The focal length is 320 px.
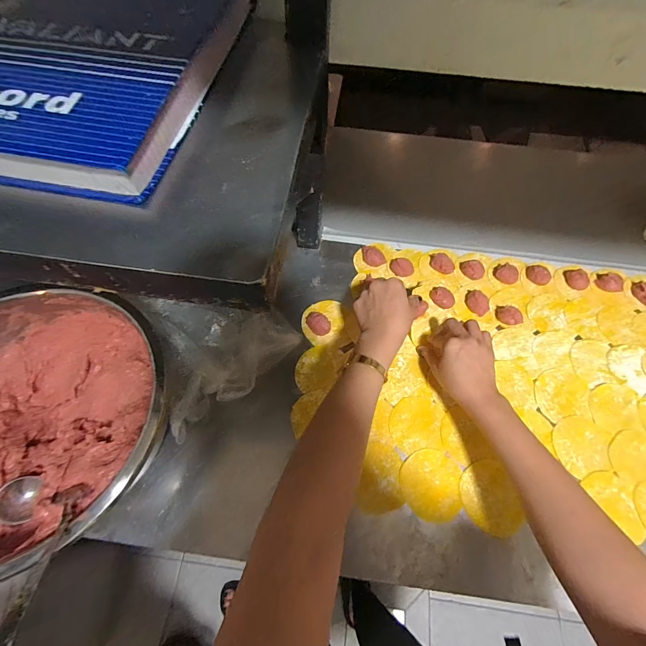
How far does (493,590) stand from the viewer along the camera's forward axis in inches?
14.83

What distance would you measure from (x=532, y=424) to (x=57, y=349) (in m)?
0.65

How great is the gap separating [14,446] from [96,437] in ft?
0.31

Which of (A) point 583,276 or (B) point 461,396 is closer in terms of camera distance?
(B) point 461,396

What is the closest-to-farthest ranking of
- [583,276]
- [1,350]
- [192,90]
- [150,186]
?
[150,186] < [192,90] < [1,350] < [583,276]

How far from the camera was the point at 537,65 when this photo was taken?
0.35 metres

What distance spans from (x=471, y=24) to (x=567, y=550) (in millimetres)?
511

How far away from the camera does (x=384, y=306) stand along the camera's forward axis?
1.292ft

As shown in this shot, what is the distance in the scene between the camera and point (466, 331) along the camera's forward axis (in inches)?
17.21

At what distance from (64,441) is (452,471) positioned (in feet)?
1.54

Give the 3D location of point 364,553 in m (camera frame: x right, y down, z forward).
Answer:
(0.048, 0.269, 0.378)

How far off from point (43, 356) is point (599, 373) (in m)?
0.79

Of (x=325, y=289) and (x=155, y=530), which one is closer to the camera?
(x=155, y=530)

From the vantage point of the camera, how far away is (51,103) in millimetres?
208

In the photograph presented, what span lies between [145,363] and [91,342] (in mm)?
106

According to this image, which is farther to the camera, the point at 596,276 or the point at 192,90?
the point at 596,276

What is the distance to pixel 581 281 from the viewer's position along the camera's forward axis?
0.54 meters

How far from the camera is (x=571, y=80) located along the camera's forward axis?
14.42 inches

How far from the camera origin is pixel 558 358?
0.50 m

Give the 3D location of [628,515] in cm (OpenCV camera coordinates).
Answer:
(38.2, 24.1, 40.5)

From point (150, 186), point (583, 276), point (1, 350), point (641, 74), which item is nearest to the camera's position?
point (150, 186)

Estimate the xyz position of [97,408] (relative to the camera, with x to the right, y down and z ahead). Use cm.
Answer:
(-27.6, 10.5, 39.7)

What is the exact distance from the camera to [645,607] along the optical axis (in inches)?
9.64
